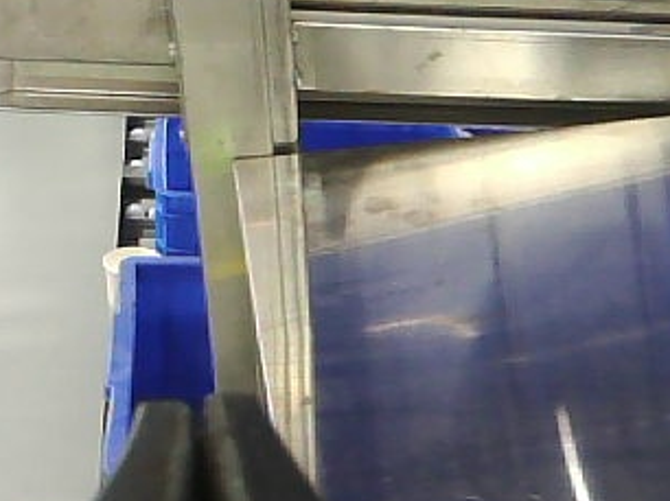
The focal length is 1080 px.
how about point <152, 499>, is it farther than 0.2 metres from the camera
no
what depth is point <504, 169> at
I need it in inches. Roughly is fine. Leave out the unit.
23
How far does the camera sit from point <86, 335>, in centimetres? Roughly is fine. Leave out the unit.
192
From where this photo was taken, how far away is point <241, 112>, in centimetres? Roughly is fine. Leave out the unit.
60
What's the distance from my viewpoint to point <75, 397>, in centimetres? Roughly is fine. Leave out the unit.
175
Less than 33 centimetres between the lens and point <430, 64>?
no
